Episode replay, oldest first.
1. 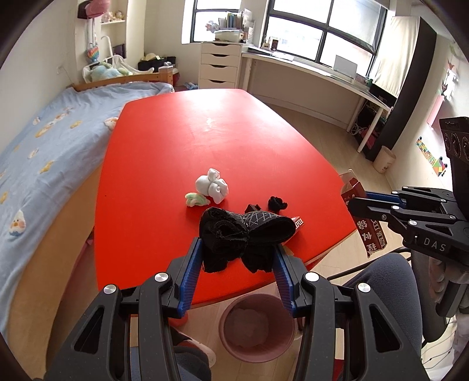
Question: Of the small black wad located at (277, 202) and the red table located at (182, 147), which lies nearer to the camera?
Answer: the small black wad

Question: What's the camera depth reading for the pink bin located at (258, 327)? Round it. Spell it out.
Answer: fifty-two centimetres

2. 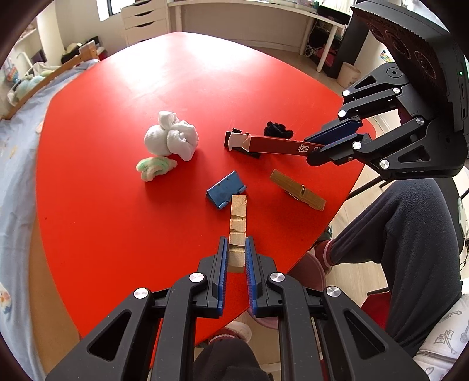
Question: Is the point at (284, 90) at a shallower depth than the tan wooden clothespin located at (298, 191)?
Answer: no

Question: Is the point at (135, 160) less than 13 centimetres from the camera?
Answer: no

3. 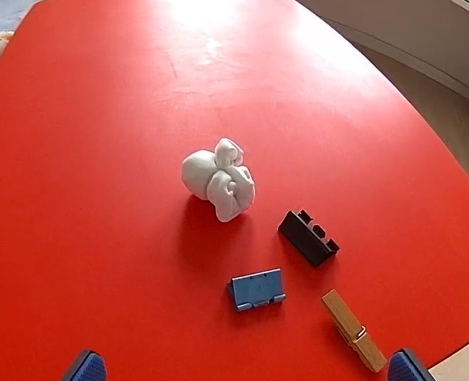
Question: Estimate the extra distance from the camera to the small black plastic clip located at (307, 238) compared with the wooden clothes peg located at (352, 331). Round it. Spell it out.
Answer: four centimetres

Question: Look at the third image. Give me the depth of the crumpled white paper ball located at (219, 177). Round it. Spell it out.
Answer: twenty-two centimetres

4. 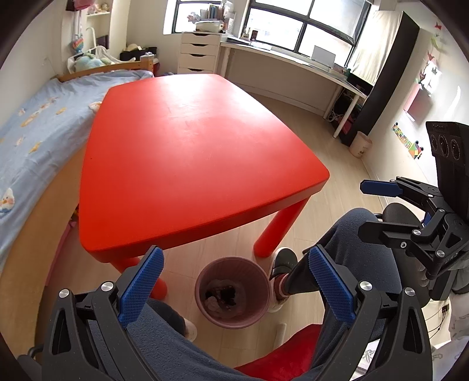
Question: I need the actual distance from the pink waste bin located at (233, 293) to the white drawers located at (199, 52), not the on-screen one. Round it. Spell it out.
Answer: one hundred sixty-nine centimetres

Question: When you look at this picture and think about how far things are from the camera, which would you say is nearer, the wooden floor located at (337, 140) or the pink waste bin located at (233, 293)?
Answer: the pink waste bin

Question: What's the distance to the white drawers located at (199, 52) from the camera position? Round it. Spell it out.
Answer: one hundred thirteen centimetres

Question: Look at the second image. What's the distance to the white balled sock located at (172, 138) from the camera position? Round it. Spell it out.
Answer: fourteen centimetres

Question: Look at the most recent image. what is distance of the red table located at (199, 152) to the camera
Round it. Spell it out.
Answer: thirty-four centimetres

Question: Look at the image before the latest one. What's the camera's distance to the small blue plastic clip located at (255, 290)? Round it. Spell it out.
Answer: twenty centimetres

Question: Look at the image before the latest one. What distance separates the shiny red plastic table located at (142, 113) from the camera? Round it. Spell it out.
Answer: thirty-one centimetres

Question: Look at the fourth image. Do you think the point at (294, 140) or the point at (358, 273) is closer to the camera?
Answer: the point at (358, 273)

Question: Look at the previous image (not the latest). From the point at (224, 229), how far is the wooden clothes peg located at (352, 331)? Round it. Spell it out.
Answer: eleven centimetres

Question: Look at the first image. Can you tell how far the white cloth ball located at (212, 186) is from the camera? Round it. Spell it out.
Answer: twenty-seven centimetres

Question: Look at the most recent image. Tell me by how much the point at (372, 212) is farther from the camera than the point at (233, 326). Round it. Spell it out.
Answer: seventy-one centimetres

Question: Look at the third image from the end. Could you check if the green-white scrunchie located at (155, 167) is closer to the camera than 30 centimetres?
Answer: yes

